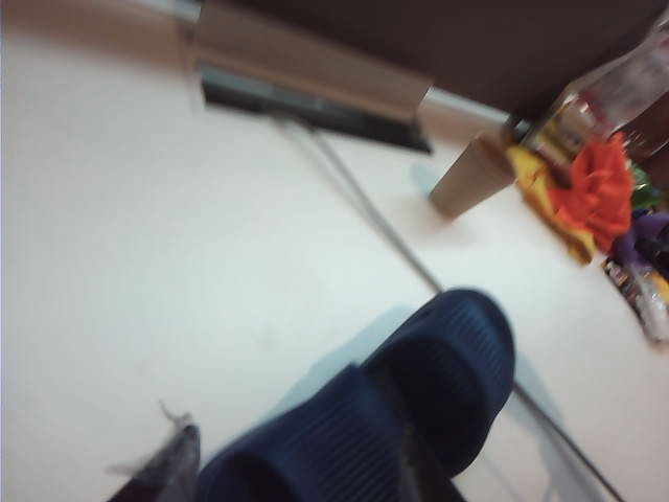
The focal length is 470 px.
Find the distance between the point at 431,238 and the point at 620,70. I need it in centimetres. Answer in JSON.
Answer: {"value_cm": 51.5}
What distance is there between the point at 433,97 and the point at 593,393? I need it in centimetres. Answer in JSON.
Answer: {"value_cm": 53.4}
what depth is the point at 433,97 at
I need it in centimetres. Answer in JSON.
Answer: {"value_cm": 84.1}
Estimate depth: the point at 547,475. I need it in centimetres. Answer in JSON.
Answer: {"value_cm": 50.1}
Distance of the point at 431,238 from the lens? I need it in centimetres. Answer in JSON.
Answer: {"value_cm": 61.4}
From this vantage point, how far off is the point at 620,70? I need it in centimetres. Answer in JSON.
Answer: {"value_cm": 82.4}
